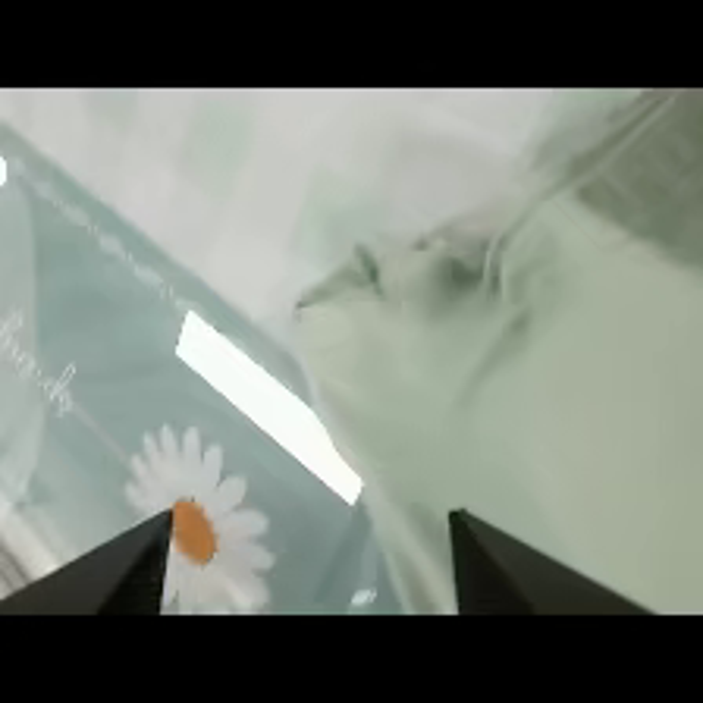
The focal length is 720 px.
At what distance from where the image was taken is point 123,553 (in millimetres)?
161

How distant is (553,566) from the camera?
156mm

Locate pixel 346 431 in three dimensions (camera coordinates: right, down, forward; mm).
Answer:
(19, 19, 328)

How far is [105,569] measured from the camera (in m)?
0.15

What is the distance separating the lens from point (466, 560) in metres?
0.18

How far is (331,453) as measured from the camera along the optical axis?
33.8 centimetres

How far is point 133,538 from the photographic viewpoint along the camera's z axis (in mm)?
172

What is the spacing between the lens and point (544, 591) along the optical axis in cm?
14.3

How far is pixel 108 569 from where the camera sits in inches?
5.97

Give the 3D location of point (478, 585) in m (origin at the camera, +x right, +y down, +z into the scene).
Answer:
(0.042, 0.047, 0.175)

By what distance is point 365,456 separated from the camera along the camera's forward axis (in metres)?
0.32
